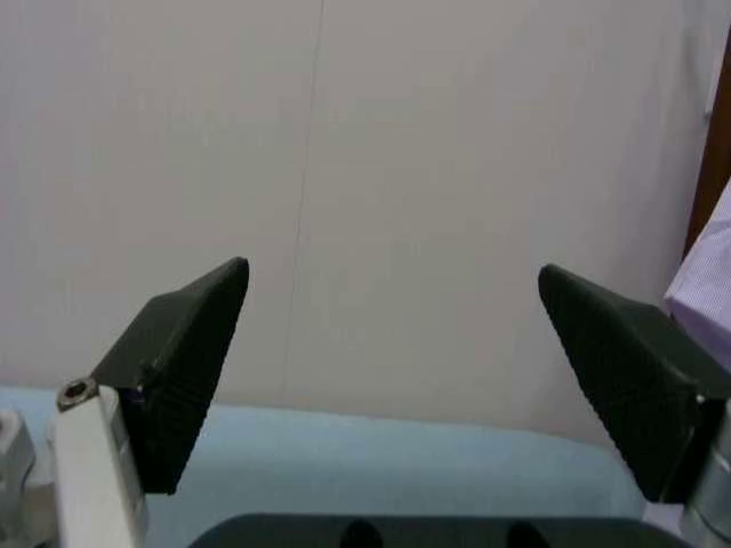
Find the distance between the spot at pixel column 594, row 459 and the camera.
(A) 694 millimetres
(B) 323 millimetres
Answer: (A)
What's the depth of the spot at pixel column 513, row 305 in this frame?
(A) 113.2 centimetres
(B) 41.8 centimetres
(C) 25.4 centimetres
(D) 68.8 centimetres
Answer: (D)
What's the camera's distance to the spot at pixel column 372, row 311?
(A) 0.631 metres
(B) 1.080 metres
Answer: (A)
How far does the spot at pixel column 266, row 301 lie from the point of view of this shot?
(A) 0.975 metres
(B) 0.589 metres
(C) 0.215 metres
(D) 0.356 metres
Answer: (B)
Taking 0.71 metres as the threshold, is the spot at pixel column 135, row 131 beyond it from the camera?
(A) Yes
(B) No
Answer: (B)
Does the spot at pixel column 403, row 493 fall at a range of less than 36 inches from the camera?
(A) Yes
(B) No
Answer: (A)
